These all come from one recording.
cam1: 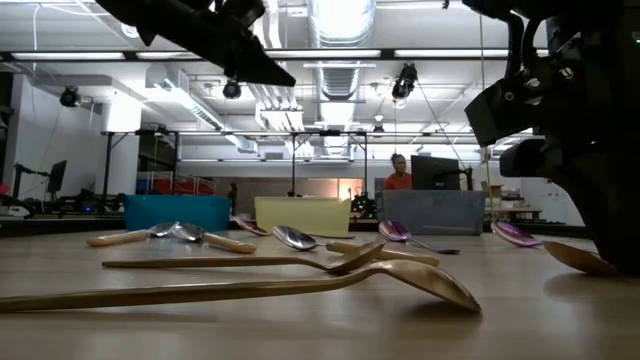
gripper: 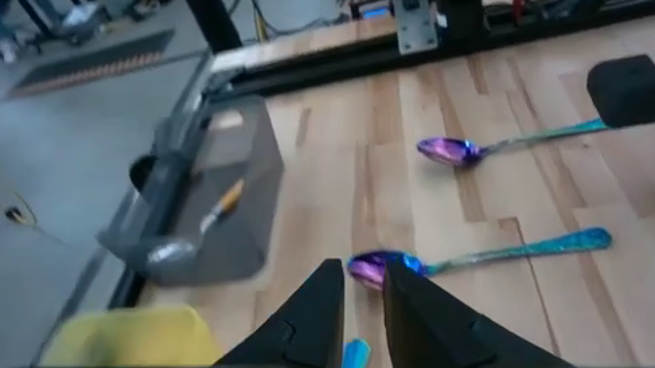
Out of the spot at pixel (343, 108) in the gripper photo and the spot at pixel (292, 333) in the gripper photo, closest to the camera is the spot at pixel (292, 333) in the gripper photo.
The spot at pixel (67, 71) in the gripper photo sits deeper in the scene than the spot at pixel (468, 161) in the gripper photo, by 3.0 meters.
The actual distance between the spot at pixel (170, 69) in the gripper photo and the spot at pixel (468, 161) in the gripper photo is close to 2.9 meters.
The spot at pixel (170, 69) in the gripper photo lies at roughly 2.9 meters from the camera.
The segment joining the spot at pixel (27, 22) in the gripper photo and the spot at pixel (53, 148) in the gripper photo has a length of 2.4 meters.
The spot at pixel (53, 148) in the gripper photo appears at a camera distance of 2.6 meters.
